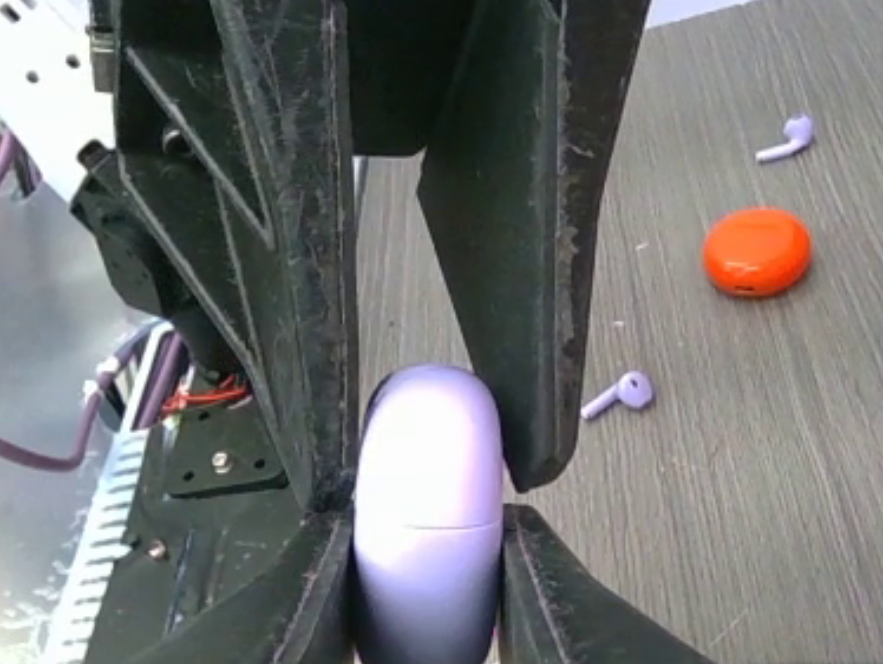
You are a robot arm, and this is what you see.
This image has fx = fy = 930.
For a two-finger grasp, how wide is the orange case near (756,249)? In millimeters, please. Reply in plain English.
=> The physical width of the orange case near (756,249) comes out to 49 mm.
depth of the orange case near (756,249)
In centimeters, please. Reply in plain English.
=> The range from the camera to the orange case near (756,249) is 43.2 cm.
